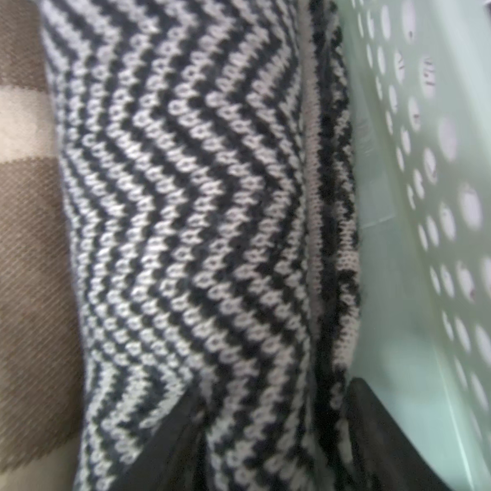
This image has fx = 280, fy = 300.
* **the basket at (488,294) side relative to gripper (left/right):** right
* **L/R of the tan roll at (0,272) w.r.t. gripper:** left
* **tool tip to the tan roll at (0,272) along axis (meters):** 0.032
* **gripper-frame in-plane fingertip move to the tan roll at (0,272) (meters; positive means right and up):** -0.115, 0.025
